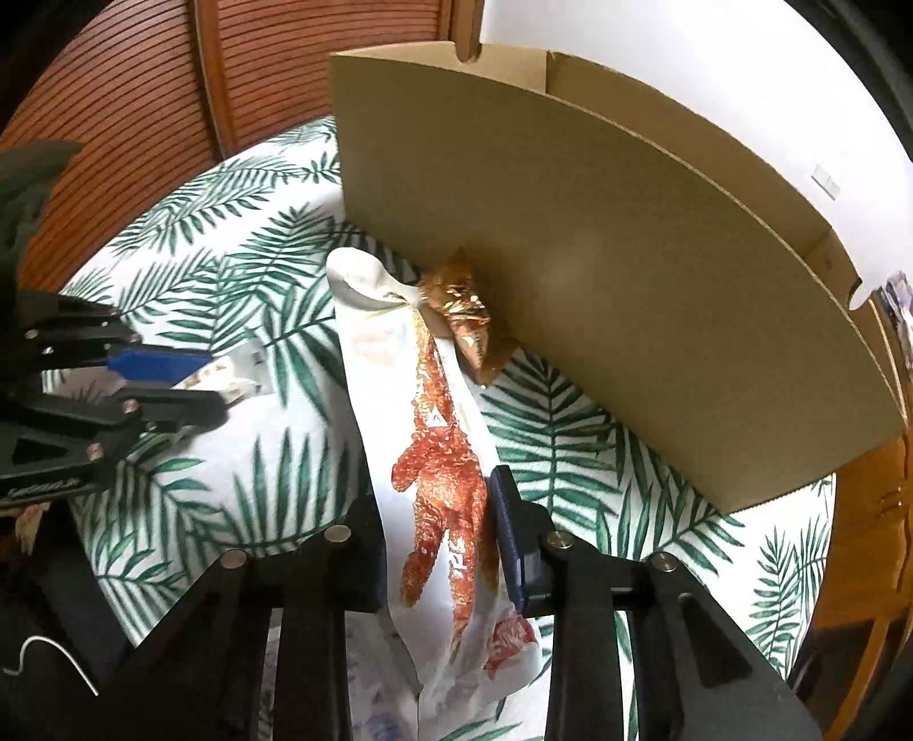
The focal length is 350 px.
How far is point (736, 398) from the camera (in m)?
0.099
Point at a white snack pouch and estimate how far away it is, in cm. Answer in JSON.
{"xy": [429, 446], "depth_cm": 10.9}
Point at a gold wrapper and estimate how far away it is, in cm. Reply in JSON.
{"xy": [448, 286], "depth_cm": 15.2}
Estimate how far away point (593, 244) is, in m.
0.110
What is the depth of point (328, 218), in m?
0.224
